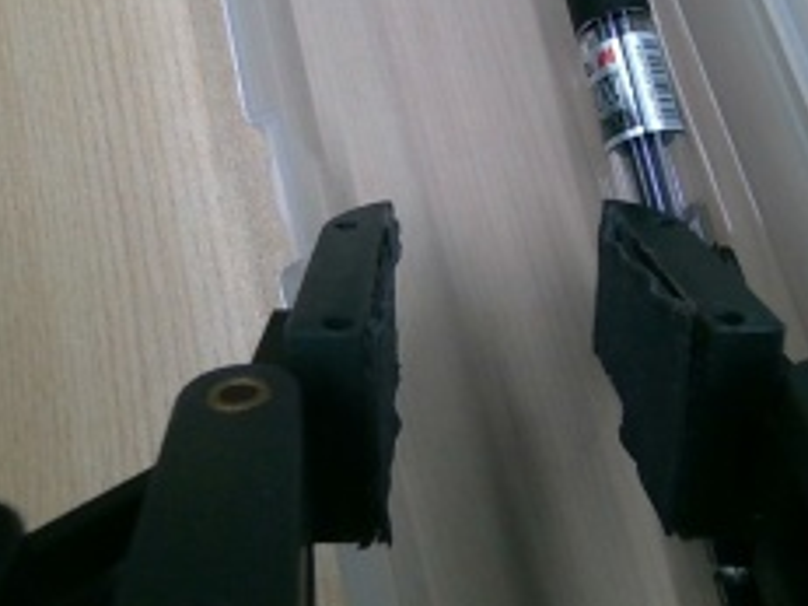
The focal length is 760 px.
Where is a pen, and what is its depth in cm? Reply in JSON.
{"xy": [627, 68], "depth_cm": 11.1}
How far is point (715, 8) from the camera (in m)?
0.124
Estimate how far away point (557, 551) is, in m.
0.106
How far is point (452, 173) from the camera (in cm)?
12.1
